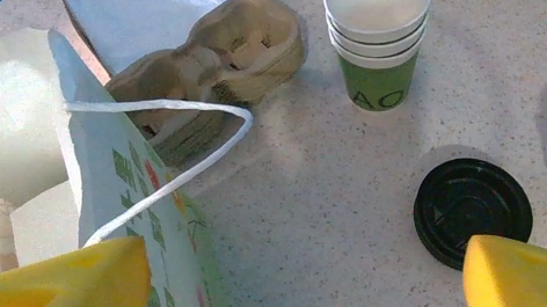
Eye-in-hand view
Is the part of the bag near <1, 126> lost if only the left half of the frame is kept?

No.

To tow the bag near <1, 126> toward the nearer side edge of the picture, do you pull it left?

Yes.

